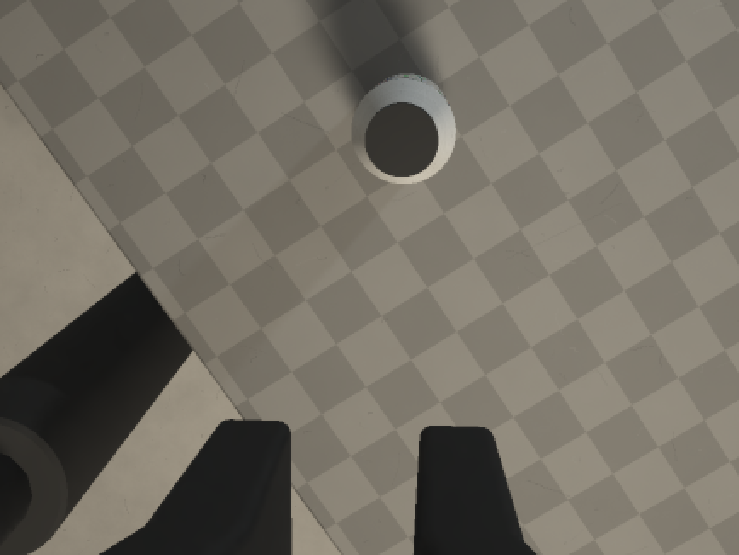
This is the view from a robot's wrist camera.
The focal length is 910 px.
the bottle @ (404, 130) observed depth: 37 centimeters
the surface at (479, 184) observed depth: 50 centimeters
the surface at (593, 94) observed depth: 48 centimeters
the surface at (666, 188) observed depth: 49 centimeters
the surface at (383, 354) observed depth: 52 centimeters
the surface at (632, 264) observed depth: 50 centimeters
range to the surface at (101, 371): 63 centimeters
